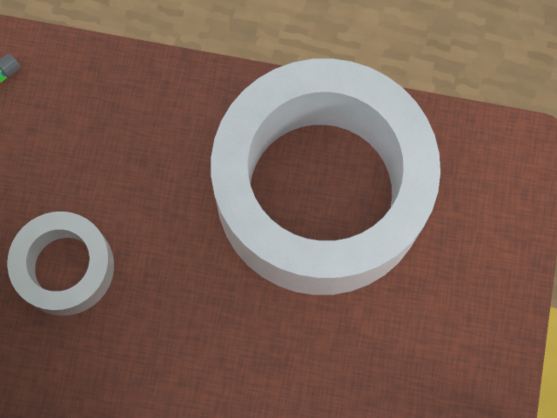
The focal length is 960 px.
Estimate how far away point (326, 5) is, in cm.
137.9
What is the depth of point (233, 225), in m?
0.460
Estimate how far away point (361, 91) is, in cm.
47.8
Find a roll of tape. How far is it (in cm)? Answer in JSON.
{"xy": [37, 241], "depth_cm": 49.2}
